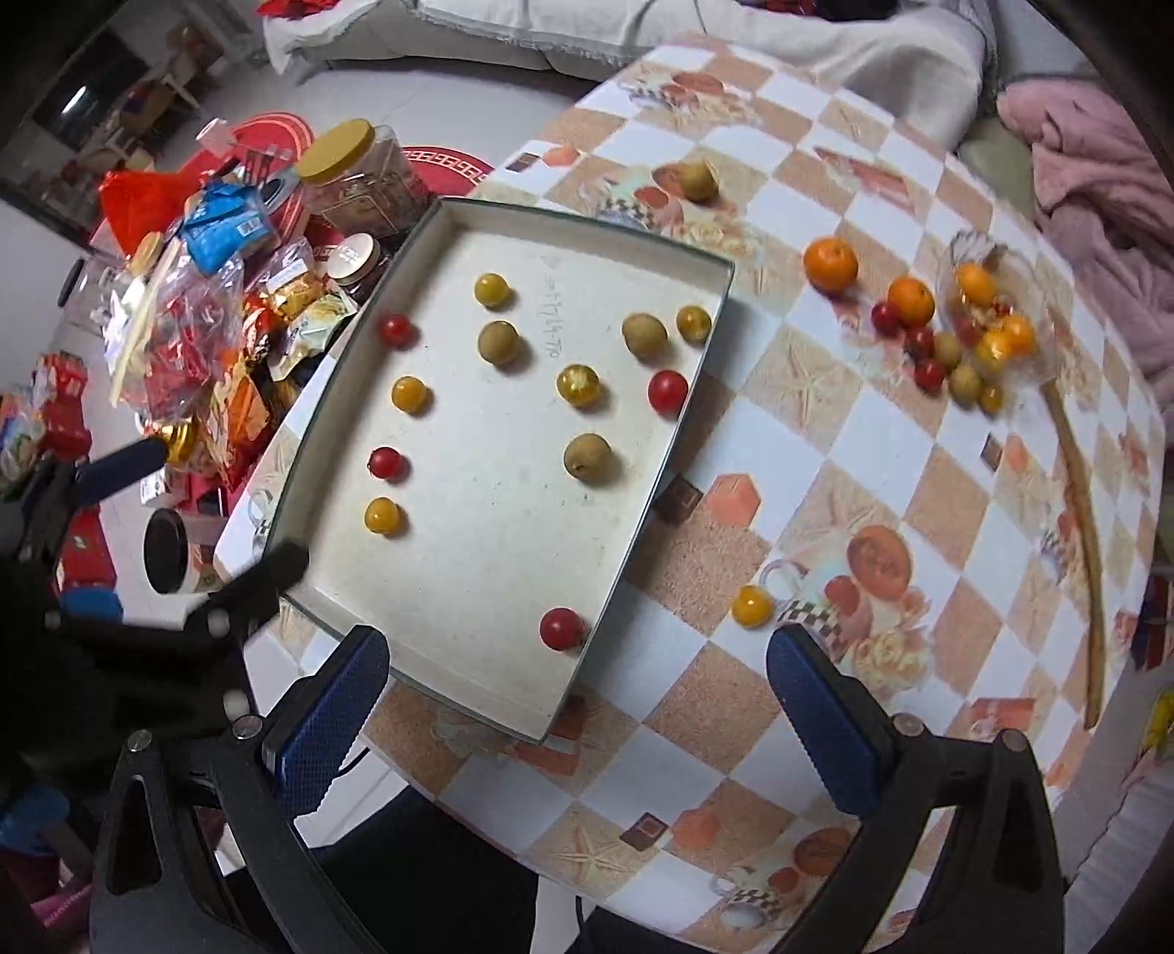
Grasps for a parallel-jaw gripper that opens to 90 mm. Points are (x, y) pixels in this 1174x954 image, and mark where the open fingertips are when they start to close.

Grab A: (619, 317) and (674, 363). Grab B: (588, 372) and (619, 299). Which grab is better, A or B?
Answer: A

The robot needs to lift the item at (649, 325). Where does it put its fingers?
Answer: [[612, 336], [677, 352]]

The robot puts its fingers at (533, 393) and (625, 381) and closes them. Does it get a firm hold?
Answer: Yes

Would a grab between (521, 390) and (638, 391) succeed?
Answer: Yes

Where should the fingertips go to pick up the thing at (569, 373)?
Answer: [[542, 401], [616, 379]]

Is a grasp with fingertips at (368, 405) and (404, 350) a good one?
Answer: No

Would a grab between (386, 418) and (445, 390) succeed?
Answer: Yes

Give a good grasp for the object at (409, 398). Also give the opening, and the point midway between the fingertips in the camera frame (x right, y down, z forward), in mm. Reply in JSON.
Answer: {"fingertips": [[393, 426], [434, 371]], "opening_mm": 44, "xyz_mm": [-103, -66, 269]}

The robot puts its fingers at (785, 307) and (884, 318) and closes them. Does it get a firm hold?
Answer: No

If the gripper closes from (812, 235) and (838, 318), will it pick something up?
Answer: Yes

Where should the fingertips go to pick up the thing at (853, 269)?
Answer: [[788, 249], [861, 299]]

